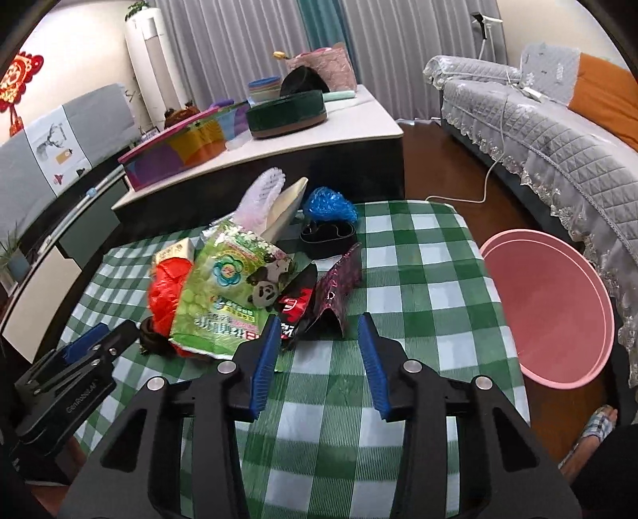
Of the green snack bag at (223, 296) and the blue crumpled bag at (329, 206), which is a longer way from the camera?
The blue crumpled bag is farther.
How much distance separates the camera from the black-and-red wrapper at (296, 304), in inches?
7.6 in from the camera.
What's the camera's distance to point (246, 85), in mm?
It's 1635 mm away.
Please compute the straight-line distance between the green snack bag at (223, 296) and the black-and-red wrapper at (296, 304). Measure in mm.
Just about 64 mm.
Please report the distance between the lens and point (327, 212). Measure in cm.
About 27.0 cm.
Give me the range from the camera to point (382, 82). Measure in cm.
Its depth is about 154.8 cm.
